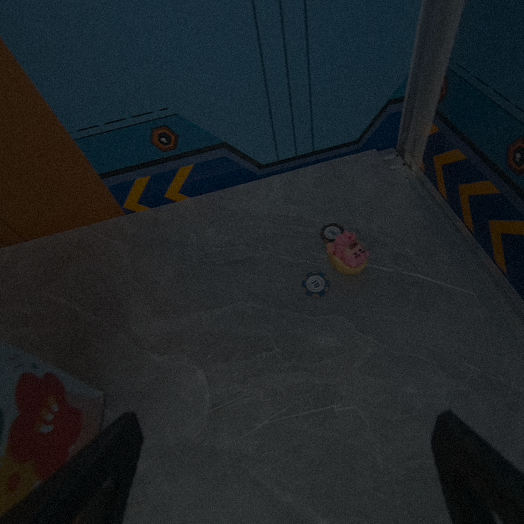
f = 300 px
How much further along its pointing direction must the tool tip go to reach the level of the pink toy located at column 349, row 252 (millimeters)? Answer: 314
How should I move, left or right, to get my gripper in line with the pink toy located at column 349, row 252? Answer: right
